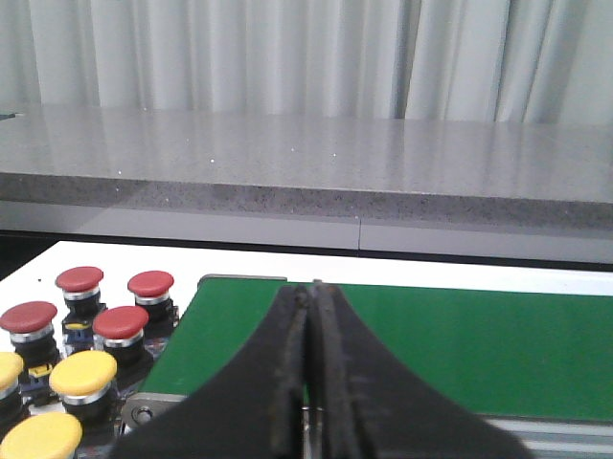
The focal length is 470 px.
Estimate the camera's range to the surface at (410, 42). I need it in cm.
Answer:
119.5 centimeters
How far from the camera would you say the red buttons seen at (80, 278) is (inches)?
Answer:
16.0 inches
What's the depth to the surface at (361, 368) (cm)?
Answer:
7.7 centimeters
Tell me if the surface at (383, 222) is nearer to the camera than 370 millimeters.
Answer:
no
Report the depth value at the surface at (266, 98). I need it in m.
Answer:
1.141 meters
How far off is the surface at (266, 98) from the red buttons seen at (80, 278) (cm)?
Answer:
81.0 centimeters
